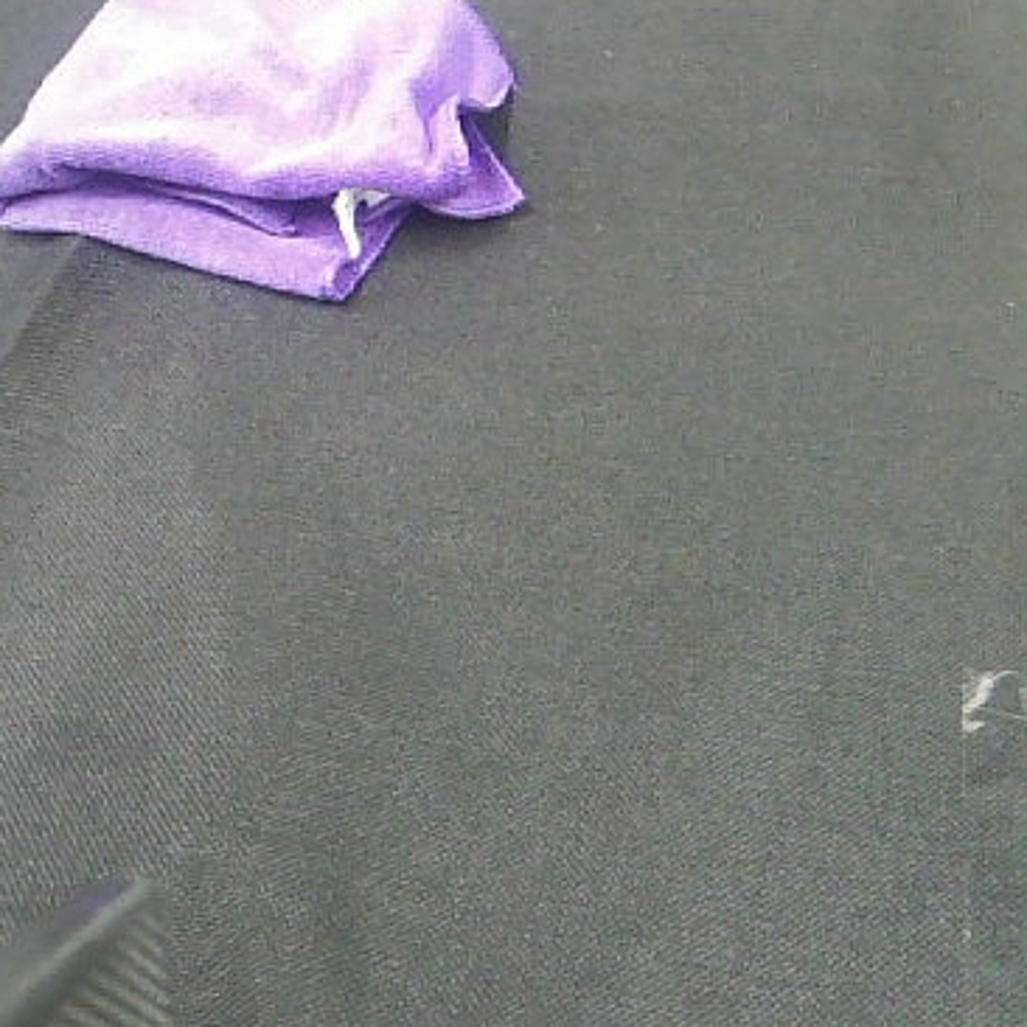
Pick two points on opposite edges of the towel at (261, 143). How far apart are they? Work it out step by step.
Real size ~ 15.6 cm
Opposite edges: (1, 143), (486, 143)
Apparent size = 486 - 1 = 485 px
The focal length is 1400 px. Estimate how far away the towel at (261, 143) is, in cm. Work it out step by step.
Depth = focal length * real size / apparent size = 1400 * 15.6 / 485 = 45.0 cm
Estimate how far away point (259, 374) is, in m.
0.436
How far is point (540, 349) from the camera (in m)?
0.437
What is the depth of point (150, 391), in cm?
43.3
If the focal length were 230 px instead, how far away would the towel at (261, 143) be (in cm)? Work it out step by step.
Depth = focal length * real size / apparent size = 230 * 15.6 / 485 = 7.4 cm
